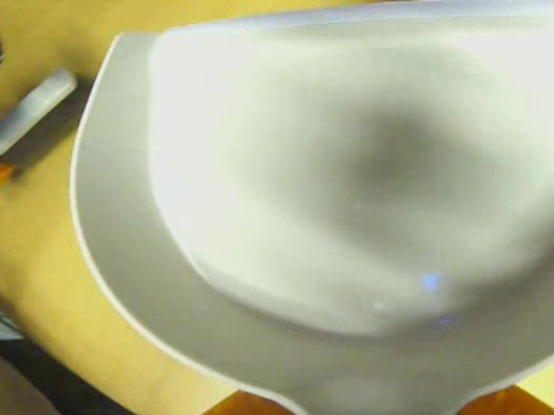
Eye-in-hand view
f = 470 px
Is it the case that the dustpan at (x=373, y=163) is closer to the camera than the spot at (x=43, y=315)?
Yes.
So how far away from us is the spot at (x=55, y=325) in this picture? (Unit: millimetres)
From the lens, the spot at (x=55, y=325) is about 434 mm away.
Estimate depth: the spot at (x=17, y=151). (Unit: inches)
The distance between the lens and the spot at (x=17, y=151) is 17.2 in.
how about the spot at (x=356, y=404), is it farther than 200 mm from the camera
No.
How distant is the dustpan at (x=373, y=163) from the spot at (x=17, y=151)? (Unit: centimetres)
Going straight from the spot at (x=17, y=151) to the dustpan at (x=373, y=163) covers 42.6 cm.
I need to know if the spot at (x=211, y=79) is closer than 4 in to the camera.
No.
